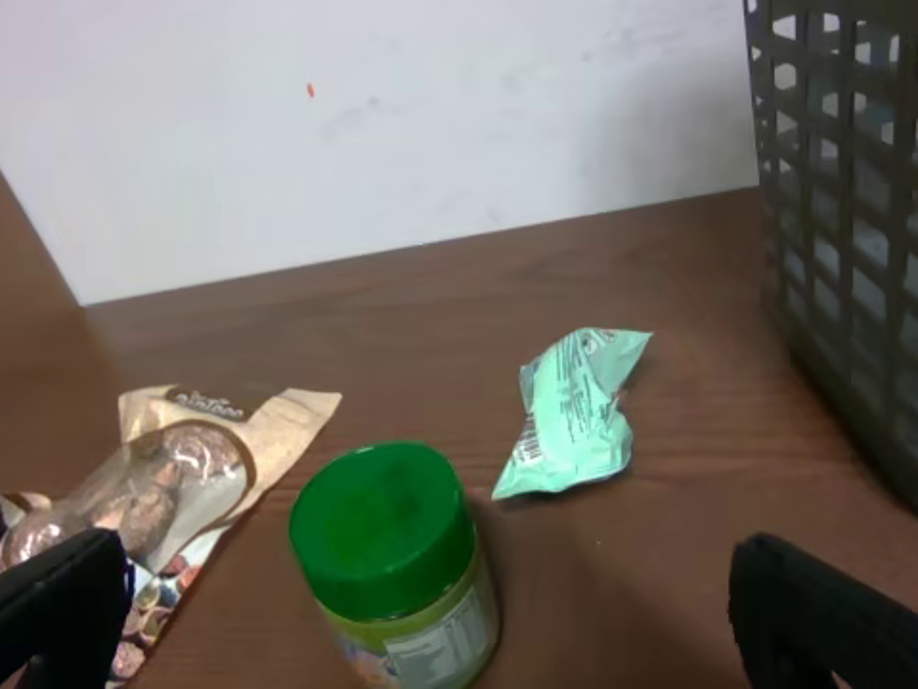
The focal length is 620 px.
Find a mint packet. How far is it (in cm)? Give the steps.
Pixel: (572, 446)
Opposite edges: (526, 408), (628, 426)
Size in the image = sqrt((628 - 526)^2 + (426 - 408)^2) = 104 px
Actual size ≈ 4.9 cm
Distance = focal length * actual size / size in the image = 620 * 4.9 / 104 = 29.2 cm
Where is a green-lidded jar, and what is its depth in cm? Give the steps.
Pixel: (387, 546)
Opposite edges: (318, 599), (479, 545)
Size in the image = sqrt((479 - 318)^2 + (599 - 545)^2) = 170 px
Actual size ≈ 6.1 cm
Distance = focal length * actual size / size in the image = 620 * 6.1 / 170 = 22.2 cm
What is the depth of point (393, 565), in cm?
20.5
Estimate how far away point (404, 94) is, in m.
0.560
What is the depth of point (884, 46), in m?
0.190
